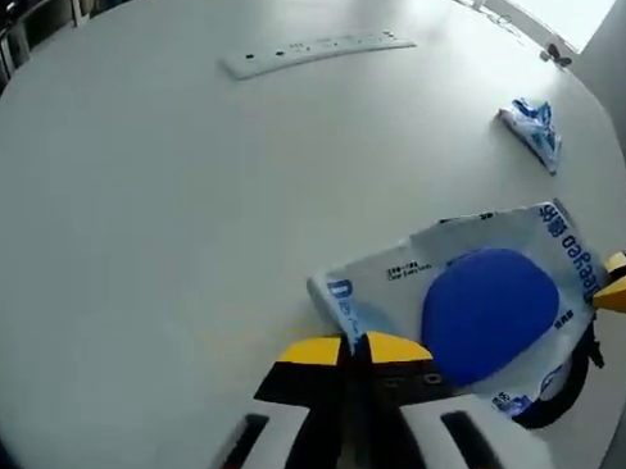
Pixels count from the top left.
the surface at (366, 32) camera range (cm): 31.7
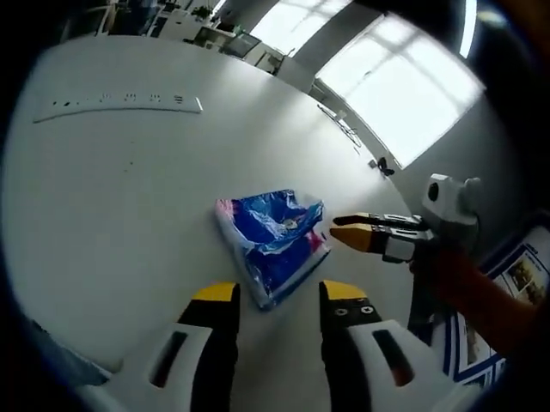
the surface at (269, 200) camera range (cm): 21.8
